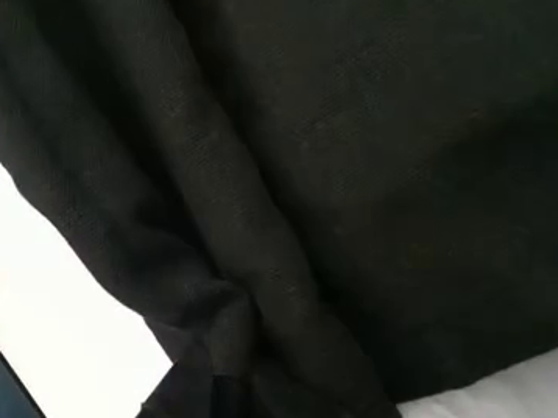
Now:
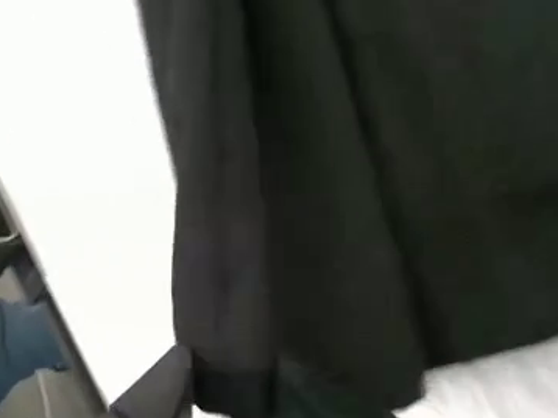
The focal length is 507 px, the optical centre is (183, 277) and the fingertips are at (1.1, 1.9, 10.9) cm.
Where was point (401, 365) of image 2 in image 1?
[359, 380]
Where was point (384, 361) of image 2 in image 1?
[339, 370]
